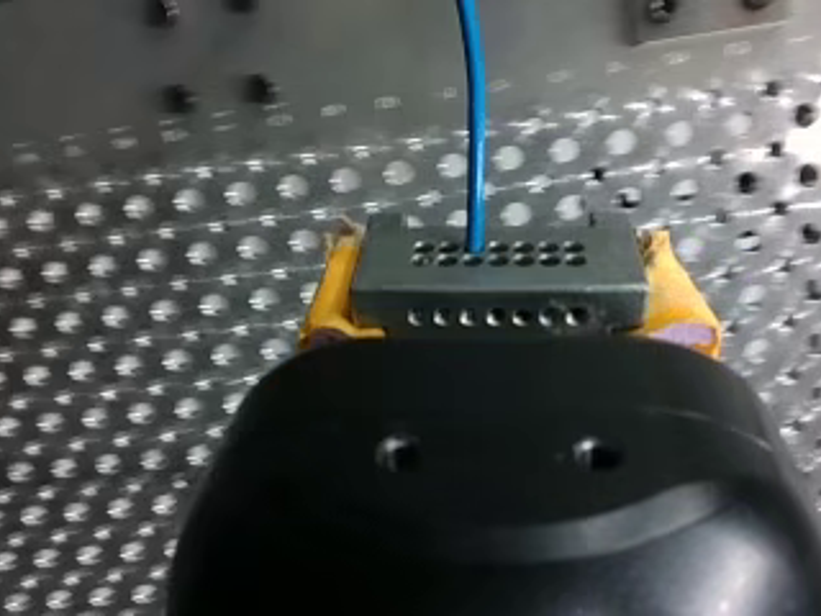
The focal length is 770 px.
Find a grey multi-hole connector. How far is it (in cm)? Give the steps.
Pixel: (555, 281)
Edges: (355, 277), (644, 273)
Size in pixels = sqrt((644 - 355)**2 + (277 - 273)**2) = 289 px
Physical size ~ 4.3 cm
Depth = focal length * physical size / size in pixels = 770 * 4.3 / 289 = 11.5 cm
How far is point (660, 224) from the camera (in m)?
0.273
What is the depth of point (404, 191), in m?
0.279
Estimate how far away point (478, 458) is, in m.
0.073
